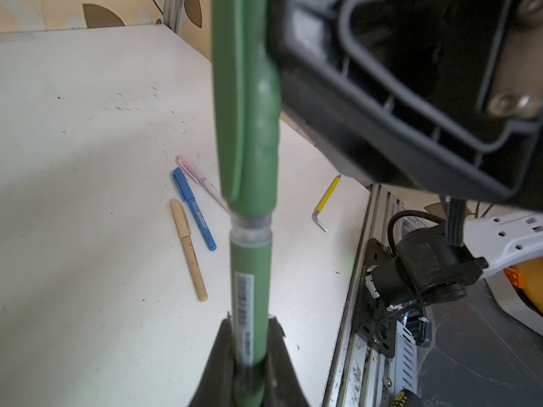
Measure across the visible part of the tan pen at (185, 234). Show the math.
Physical size ≈ 13.8 cm
Edges: (174, 199), (205, 300)
Size in the image = √((205 - 174)² + (300 - 199)²) = 106 px
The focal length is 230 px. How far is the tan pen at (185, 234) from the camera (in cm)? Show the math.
Depth = focal length · physical size / size in the image = 230 · 13.8 / 106 = 29.9 cm
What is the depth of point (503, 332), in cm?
47.8
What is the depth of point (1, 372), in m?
0.19
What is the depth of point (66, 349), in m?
0.21
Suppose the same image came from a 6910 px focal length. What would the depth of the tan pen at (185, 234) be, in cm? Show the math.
Depth = focal length · physical size / size in the image = 6910 · 13.8 / 106 = 899.6 cm
